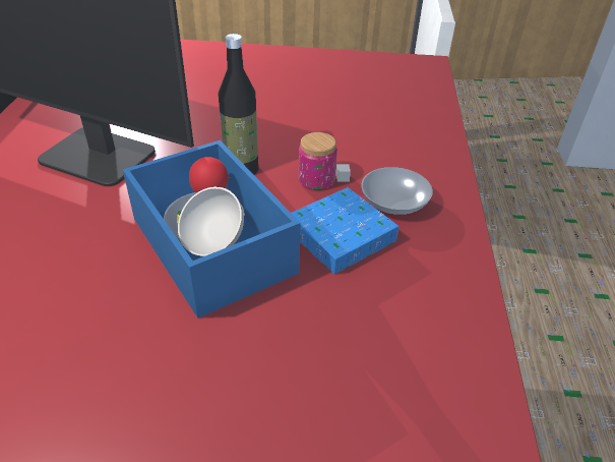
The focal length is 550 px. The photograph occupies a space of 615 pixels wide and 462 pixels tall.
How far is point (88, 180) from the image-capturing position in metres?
1.191

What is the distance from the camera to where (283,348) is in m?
0.876

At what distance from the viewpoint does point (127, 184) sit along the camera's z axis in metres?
1.034

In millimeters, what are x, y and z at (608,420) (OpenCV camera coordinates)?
(987, 622, 1811)

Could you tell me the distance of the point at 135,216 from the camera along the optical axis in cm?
107.7

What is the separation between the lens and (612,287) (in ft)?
7.441

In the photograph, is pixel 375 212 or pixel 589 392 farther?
pixel 589 392

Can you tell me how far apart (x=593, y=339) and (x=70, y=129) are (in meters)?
1.907

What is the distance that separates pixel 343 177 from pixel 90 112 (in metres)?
0.557

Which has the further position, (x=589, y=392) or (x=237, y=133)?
(x=589, y=392)

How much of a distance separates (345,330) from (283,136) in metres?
0.605

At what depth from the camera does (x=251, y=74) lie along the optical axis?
62.98 inches

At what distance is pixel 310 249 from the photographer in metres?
1.040

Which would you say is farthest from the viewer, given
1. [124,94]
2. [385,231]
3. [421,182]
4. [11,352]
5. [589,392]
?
[589,392]

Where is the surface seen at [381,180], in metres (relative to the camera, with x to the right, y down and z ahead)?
(0.161, -0.109, 1.196)

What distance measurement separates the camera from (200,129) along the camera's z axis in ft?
4.480

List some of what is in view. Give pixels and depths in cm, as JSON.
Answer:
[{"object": "bottle", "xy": [238, 107], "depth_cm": 110.2}, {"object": "jar", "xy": [317, 161], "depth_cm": 113.6}, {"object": "bowl", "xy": [210, 221], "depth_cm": 98.5}]

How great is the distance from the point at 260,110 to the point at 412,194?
497 mm
